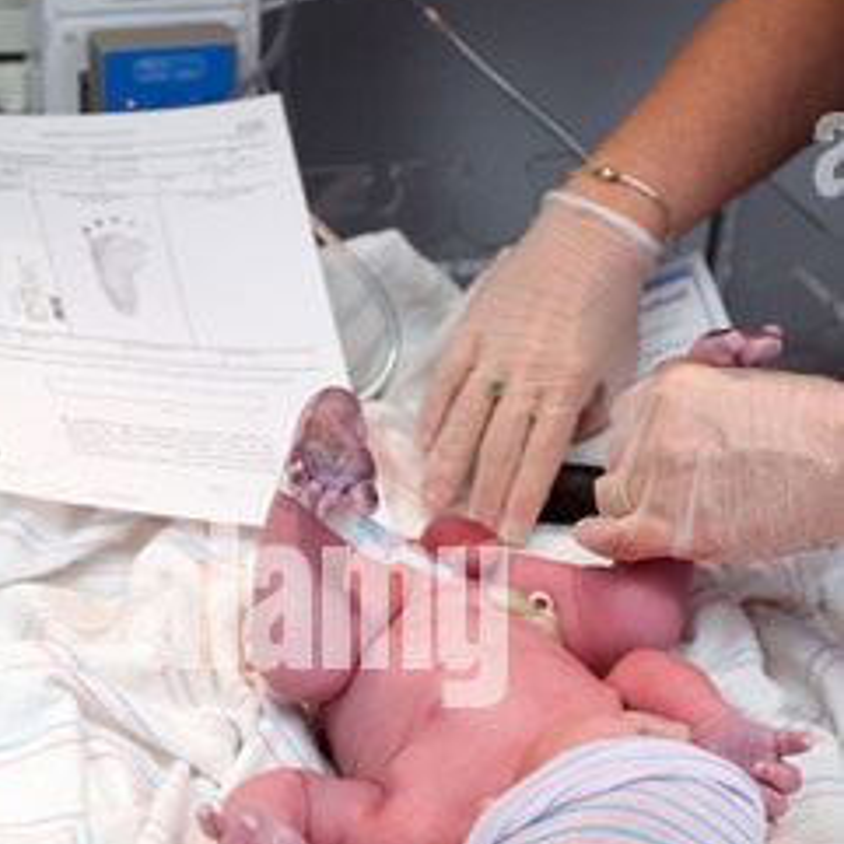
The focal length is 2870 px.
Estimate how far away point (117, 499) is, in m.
1.444
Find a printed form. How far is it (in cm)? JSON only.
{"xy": [124, 299], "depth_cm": 154.2}
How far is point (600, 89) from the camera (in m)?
2.074
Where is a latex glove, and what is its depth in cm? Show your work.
Pixel: (534, 362)
Endpoints: (471, 513), (607, 211)
Apparent size = √((607 - 471)² + (513 - 211)²) = 331 px
Physical size ≈ 18.0 cm
Depth = focal length × physical size / apparent size = 2870 × 18.0 / 331 = 156.1 cm
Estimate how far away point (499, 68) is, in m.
2.024
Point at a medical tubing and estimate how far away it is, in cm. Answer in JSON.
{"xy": [471, 54], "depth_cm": 187.6}
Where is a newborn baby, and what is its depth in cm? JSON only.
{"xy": [509, 768], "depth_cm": 136.4}
